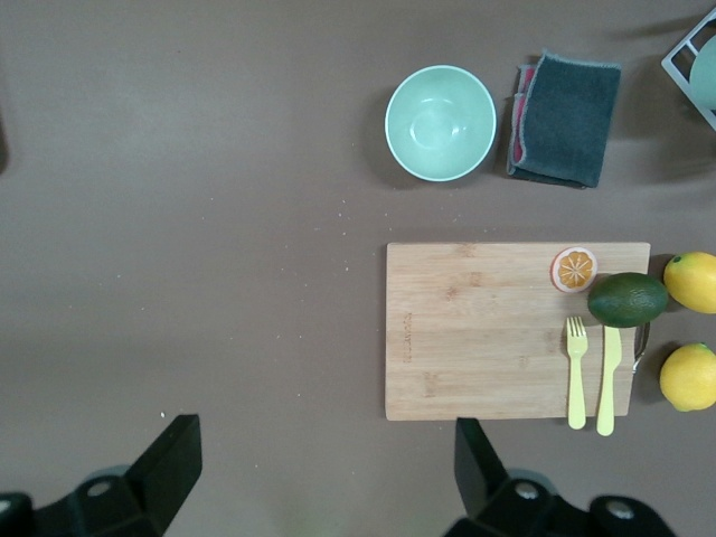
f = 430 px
Prompt: how much to nudge the hand left or right for the cutting board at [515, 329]
Report lengths in metres. Return JSON. Use signs: + is left.
Response: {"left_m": -0.211}

Prompt: Project the fingertip-to-cutting board vector onto the approach axis: how long is it? Report lengths in metres. Return JSON.
Response: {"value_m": 0.380}

